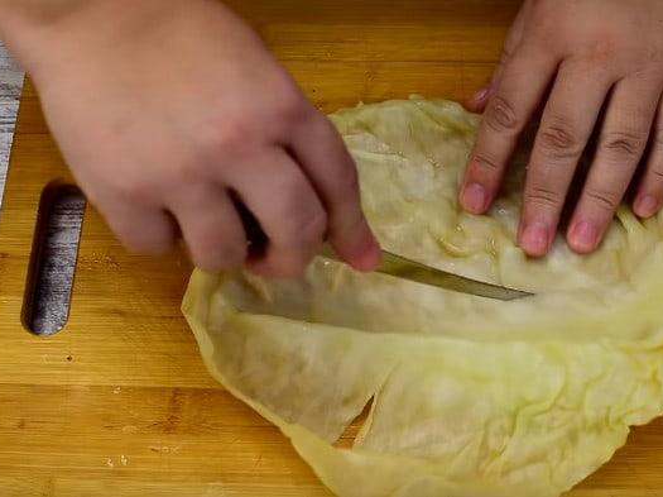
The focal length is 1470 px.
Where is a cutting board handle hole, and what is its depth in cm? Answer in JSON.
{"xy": [53, 258], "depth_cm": 72.0}
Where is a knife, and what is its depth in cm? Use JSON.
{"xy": [394, 264], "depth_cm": 68.8}
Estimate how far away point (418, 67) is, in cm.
74.6
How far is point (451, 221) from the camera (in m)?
0.697
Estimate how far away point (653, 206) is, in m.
0.685
